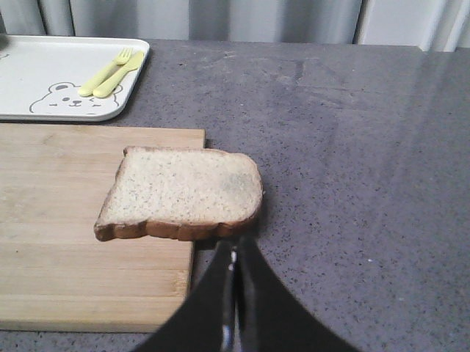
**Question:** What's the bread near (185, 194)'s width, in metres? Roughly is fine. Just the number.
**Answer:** 0.14

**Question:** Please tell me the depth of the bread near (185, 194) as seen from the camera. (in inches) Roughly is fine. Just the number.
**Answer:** 13

